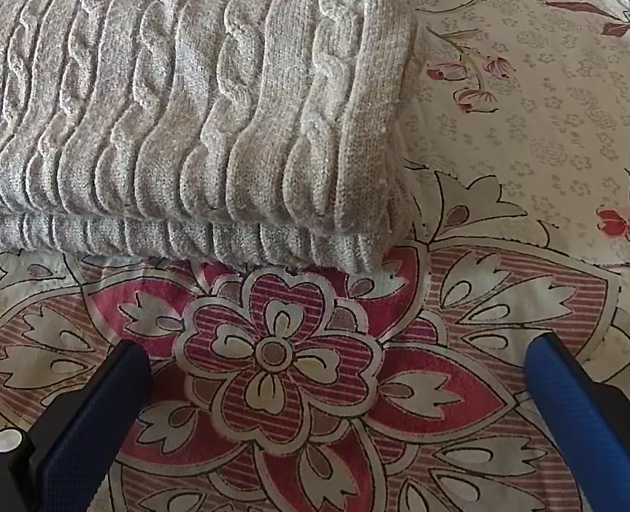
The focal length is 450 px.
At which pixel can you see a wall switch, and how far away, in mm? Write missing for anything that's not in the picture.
missing
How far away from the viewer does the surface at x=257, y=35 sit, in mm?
Around 113 millimetres
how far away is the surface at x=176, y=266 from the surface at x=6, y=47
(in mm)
Around 104 millimetres
